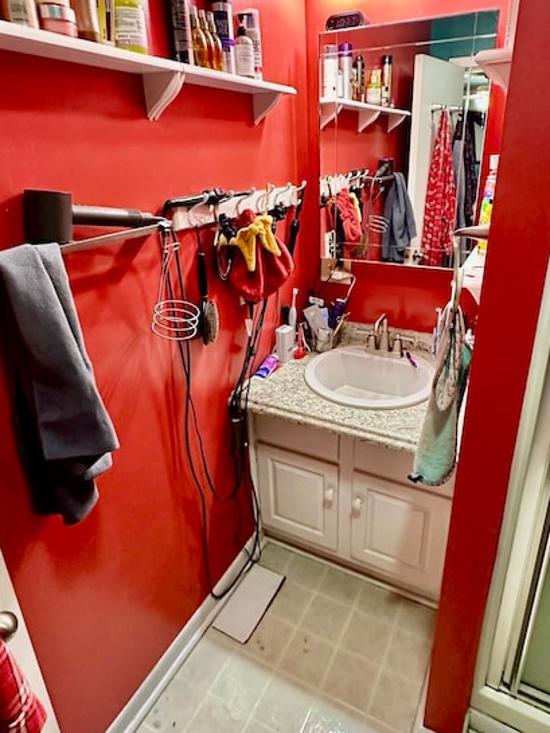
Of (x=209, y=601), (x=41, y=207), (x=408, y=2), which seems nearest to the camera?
(x=41, y=207)

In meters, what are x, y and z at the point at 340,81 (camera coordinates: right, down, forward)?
(0.27, -1.15, 1.68)

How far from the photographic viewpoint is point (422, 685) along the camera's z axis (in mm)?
1591

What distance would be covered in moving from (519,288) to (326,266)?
1.27m

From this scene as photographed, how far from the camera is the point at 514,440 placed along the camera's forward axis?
92cm

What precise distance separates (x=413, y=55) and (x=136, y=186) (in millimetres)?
1198

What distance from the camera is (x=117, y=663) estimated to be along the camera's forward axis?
1.45 meters

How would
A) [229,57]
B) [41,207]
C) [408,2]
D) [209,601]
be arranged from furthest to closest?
[209,601]
[408,2]
[229,57]
[41,207]

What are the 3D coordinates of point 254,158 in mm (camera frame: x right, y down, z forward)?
(-68, -752, 1538)

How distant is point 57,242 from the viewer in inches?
36.2

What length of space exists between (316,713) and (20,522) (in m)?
1.16

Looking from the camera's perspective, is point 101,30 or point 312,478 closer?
point 101,30

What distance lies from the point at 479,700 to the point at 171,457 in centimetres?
118

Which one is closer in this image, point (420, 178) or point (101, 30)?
point (101, 30)

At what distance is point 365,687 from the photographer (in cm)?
161

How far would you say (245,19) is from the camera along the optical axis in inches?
50.0

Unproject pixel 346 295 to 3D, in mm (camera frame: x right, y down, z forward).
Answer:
(334, -340, 2023)

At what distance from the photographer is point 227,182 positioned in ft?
4.70

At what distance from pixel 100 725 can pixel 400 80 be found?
237 centimetres

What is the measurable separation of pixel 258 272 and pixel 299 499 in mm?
952

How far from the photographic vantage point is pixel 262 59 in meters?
1.44

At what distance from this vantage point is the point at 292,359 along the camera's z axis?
6.34ft

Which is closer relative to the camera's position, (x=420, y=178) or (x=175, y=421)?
(x=175, y=421)
